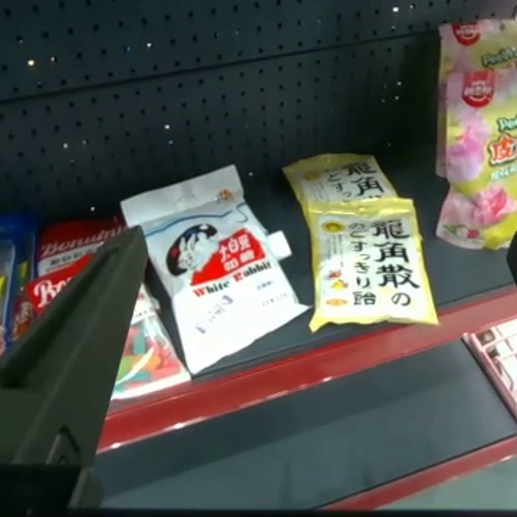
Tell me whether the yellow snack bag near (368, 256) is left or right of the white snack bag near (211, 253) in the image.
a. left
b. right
b
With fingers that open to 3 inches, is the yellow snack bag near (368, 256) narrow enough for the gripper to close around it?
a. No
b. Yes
a
